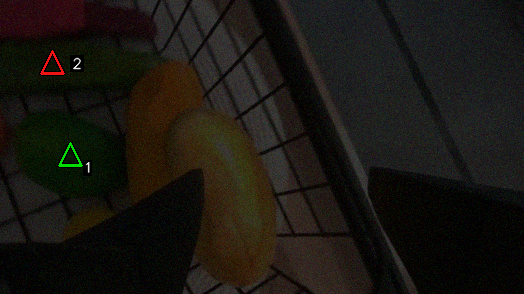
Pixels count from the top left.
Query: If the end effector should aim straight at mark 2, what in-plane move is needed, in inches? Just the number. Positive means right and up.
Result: (-5.7, 1.1)
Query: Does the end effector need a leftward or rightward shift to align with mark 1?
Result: left
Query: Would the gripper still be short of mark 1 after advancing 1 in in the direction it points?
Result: yes
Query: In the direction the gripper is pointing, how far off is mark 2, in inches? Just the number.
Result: 3.8
